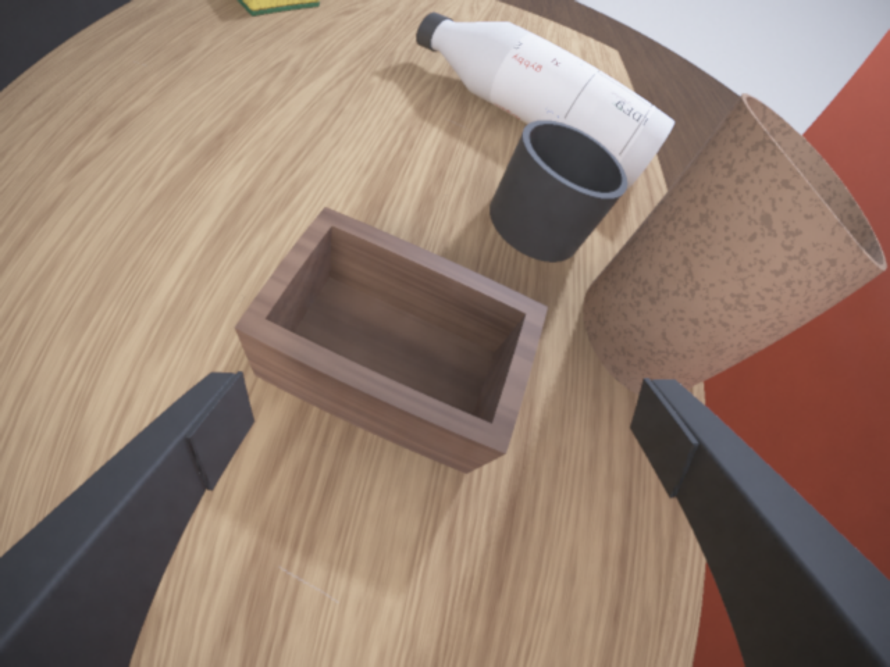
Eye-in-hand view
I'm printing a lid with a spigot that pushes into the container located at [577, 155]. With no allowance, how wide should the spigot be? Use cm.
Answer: 4.9
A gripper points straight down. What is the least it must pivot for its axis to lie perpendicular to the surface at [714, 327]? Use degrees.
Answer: 89
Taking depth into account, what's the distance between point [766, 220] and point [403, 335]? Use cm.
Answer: 13.1
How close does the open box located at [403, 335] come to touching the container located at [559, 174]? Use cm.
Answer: 5.6
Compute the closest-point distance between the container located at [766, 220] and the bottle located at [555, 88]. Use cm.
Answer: 6.0
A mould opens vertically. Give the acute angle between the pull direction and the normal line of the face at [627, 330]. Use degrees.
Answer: 88
